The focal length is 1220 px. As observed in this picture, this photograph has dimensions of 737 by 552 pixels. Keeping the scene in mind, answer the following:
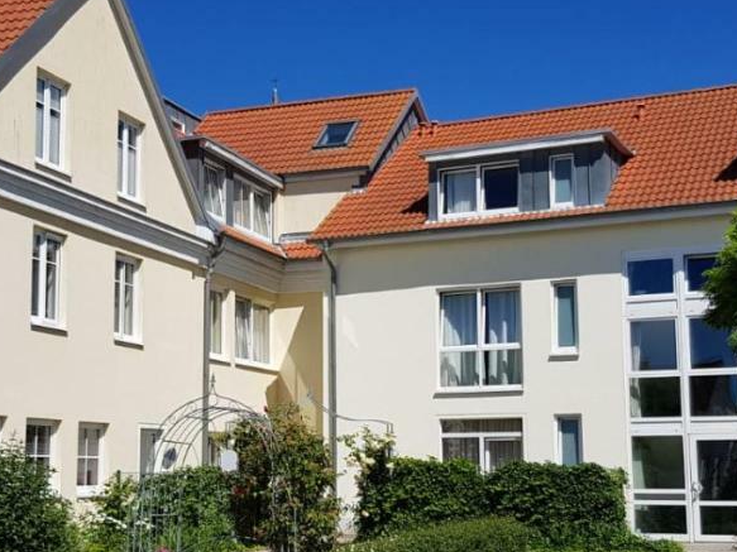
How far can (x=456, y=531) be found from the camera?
56.5ft

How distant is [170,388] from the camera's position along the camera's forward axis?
23419 mm

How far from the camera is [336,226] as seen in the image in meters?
26.6

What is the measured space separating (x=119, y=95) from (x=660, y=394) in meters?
11.7

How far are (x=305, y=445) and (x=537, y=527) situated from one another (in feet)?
36.4

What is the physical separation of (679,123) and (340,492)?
36.0ft

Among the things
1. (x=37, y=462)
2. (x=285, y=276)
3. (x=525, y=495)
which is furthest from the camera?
(x=285, y=276)

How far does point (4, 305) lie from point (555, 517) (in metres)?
10.2

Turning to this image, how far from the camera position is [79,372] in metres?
20.8

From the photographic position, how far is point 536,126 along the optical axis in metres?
28.6

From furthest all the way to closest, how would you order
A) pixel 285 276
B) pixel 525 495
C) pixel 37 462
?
pixel 285 276 > pixel 525 495 > pixel 37 462

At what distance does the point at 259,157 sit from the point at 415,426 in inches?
374

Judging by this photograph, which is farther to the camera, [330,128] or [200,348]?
[330,128]

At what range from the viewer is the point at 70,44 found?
840 inches

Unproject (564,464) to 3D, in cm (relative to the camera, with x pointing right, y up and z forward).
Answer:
(380, -365, 2359)

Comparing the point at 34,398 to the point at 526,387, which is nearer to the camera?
the point at 34,398

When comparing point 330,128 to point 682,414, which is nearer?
point 682,414

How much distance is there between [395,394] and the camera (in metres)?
25.4

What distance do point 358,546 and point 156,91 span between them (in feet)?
39.3

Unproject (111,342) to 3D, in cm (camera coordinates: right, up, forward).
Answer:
(-458, -120, 2177)

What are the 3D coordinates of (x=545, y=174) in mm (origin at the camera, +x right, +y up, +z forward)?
(3612, 2059, 25046)

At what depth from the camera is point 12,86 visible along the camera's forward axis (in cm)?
1973

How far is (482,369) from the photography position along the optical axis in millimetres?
24855
